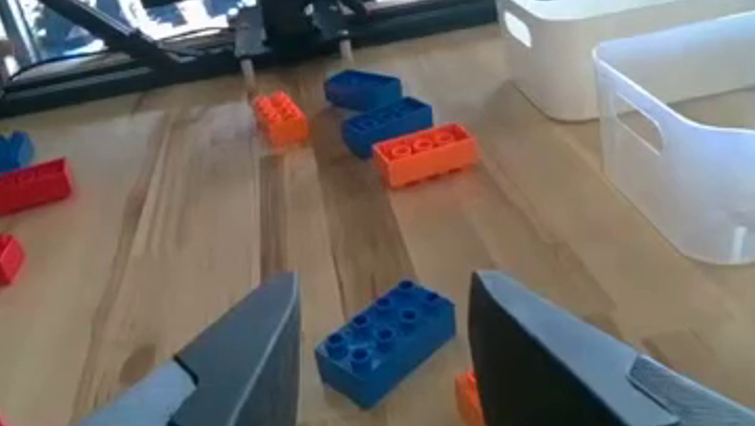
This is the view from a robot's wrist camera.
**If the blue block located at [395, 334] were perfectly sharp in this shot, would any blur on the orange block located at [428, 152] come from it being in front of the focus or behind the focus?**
behind the focus

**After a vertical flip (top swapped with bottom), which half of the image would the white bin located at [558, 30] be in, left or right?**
right

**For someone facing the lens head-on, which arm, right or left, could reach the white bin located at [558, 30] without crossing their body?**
left

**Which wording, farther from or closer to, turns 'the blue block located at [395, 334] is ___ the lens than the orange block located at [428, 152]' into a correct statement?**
closer to

